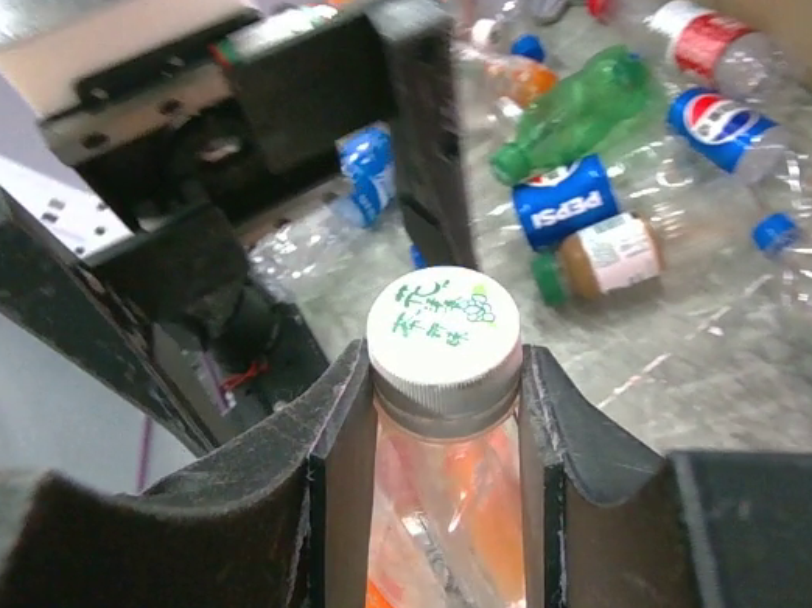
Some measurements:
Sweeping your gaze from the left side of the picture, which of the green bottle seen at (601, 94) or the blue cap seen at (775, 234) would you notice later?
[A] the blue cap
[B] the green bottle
A
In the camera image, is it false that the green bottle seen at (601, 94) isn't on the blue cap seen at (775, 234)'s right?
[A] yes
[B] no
B
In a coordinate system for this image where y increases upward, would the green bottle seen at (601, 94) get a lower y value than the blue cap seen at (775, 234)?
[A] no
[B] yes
A
